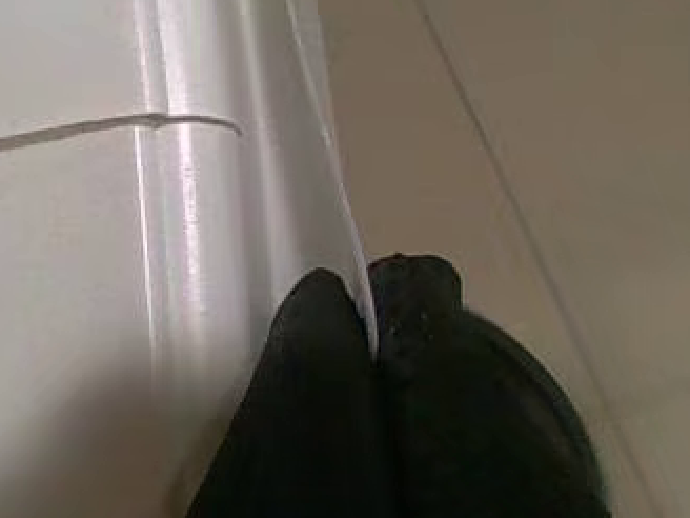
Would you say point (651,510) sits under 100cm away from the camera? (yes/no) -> yes
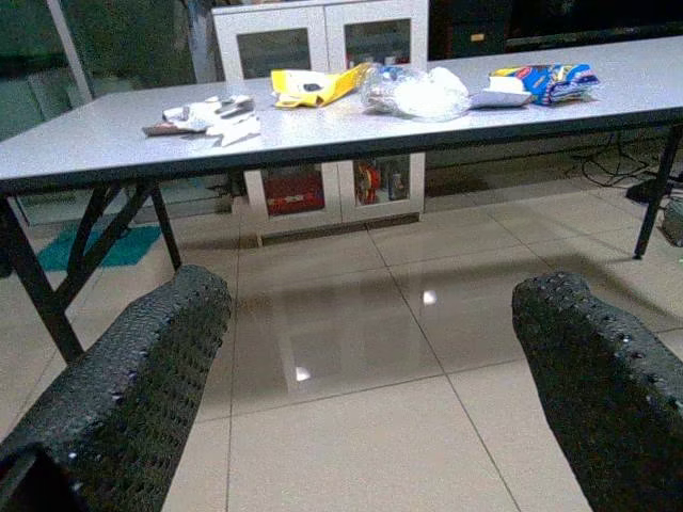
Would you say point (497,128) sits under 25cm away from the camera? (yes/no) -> no
